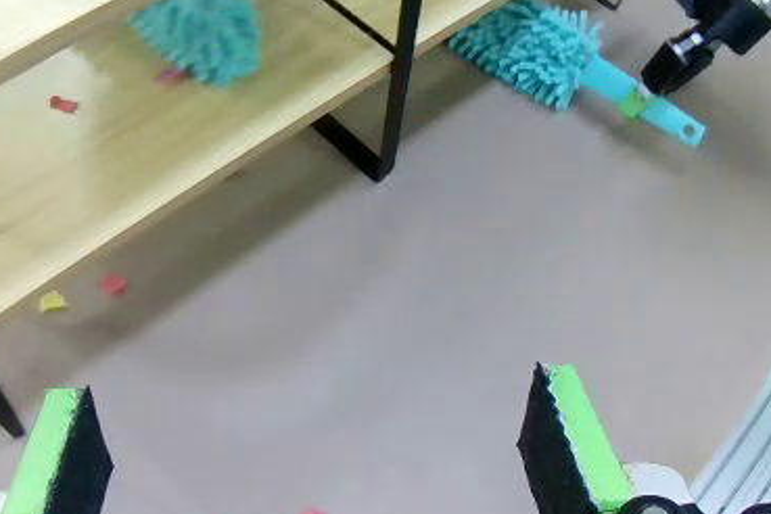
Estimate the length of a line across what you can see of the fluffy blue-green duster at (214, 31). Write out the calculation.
Physical span ≈ 7.9 cm
Opposite edges: (166, 56), (258, 10)
Apparent span = √((258 - 166)² + (56 - 10)²) = 103 px
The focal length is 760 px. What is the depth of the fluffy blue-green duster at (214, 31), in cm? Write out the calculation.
Depth = focal length · physical span / apparent span = 760 · 7.9 / 103 = 58.3 cm
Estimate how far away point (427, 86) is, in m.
0.789
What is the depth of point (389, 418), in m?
0.587
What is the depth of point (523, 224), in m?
0.693
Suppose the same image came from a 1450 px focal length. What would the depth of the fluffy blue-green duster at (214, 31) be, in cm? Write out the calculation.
Depth = focal length · physical span / apparent span = 1450 · 7.9 / 103 = 111.2 cm
